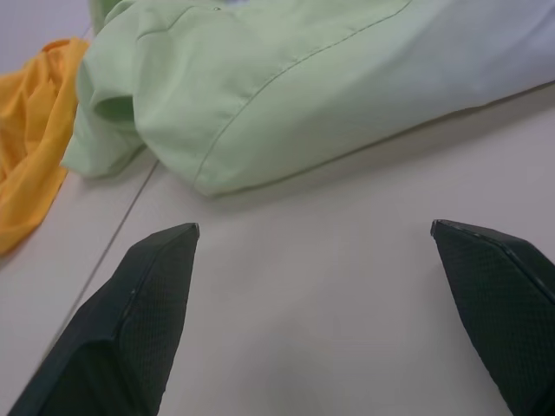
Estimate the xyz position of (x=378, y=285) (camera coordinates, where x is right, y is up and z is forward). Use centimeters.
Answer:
(3.2, -2.5, 11.0)

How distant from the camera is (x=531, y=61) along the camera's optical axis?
10.3 centimetres

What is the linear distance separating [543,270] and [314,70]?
90 mm

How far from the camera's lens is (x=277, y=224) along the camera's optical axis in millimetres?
145

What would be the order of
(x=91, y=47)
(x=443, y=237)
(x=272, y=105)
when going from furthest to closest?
(x=91, y=47) → (x=272, y=105) → (x=443, y=237)

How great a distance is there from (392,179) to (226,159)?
6.6cm

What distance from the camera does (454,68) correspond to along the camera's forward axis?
102mm

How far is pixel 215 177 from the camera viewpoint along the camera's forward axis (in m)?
0.148

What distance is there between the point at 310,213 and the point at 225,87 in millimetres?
61

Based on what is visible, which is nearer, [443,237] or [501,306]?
[501,306]

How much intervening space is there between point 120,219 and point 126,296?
7.12 inches

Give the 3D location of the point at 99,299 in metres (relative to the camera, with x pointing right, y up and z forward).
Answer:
(-0.032, -0.016, 0.062)

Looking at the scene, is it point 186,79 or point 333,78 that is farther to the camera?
point 186,79

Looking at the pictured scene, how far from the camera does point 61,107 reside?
0.279 meters

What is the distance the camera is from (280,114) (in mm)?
125

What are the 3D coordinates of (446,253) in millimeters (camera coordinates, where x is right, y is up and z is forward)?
(46, -12, 94)

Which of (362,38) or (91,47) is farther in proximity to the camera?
(91,47)

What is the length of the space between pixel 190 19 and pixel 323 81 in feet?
0.308

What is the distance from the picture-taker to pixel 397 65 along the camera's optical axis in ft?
0.353

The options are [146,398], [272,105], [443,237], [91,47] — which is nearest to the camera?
[146,398]

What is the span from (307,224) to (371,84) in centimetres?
5.7

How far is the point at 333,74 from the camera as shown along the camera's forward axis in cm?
11.5

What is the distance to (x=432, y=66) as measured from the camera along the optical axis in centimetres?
10.4
